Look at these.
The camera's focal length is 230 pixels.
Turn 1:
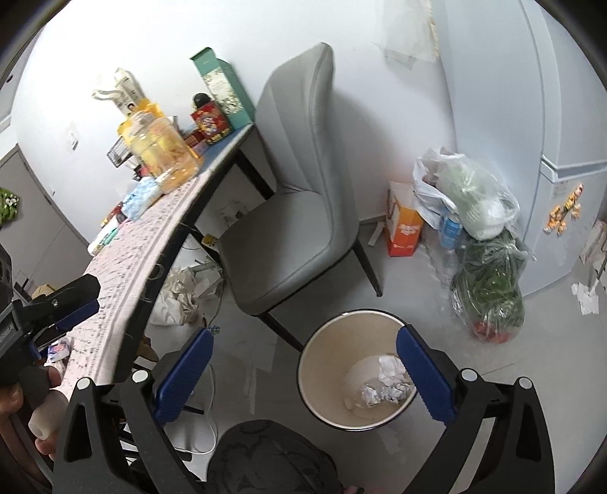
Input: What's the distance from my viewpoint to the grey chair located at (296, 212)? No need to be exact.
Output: about 75 cm
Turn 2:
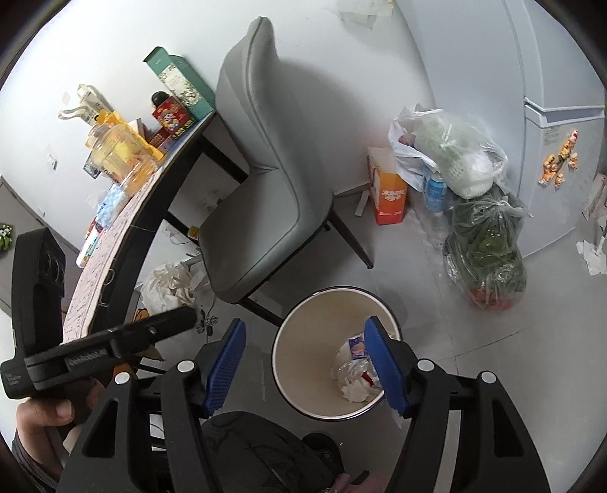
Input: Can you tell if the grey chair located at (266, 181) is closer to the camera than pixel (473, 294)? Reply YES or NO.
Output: NO
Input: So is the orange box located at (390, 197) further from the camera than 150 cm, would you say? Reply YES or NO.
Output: NO
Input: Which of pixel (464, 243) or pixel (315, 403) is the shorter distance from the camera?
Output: pixel (315, 403)
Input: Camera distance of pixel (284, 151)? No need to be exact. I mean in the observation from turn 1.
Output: about 74 cm
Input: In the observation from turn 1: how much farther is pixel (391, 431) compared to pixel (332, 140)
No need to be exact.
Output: about 15 cm
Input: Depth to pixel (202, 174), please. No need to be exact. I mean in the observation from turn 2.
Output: about 97 cm
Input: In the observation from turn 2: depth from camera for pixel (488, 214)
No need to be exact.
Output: about 43 cm
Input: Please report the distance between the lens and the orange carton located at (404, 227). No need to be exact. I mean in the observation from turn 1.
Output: about 86 cm
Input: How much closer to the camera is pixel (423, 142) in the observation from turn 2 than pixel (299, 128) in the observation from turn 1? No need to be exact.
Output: 9 cm
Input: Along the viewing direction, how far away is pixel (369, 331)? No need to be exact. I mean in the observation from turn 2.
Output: about 11 cm
